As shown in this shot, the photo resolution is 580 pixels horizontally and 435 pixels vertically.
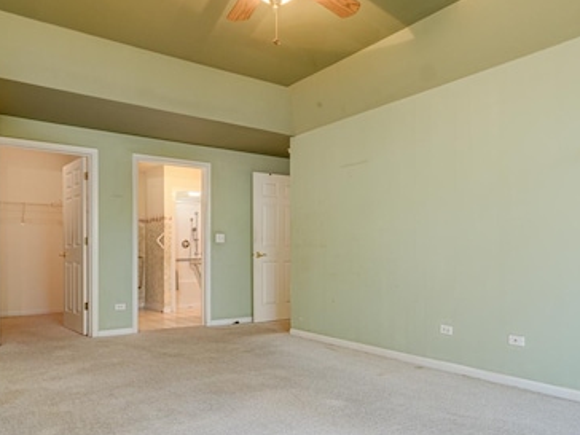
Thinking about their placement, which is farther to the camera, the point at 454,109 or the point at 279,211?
the point at 279,211

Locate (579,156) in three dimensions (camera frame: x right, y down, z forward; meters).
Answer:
(2.03, -0.42, 3.20)

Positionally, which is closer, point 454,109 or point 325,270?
point 454,109

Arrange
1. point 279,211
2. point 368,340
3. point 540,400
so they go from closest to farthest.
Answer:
point 540,400
point 368,340
point 279,211

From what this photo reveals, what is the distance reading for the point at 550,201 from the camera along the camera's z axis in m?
3.34

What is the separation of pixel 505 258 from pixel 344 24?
2.39 meters

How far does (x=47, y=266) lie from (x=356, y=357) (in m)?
6.08

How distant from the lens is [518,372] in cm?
344

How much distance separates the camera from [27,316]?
25.3 ft

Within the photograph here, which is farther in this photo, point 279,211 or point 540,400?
point 279,211

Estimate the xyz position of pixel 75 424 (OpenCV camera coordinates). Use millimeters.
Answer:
(-1270, 1240, 2785)

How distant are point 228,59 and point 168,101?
757mm

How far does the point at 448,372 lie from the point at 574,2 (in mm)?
2923

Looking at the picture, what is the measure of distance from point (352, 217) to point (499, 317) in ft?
6.32

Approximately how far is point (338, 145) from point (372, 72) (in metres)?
0.91

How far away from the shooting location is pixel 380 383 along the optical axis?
3.60 metres

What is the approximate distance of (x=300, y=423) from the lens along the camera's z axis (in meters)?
2.74

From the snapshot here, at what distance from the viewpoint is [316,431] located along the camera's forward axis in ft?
8.58

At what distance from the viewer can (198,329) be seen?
20.5ft

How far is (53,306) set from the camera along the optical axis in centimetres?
819

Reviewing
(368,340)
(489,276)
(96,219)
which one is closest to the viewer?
(489,276)

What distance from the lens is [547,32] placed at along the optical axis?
3.35 meters

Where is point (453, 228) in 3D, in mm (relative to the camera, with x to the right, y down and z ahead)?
(1426, 103, 3994)
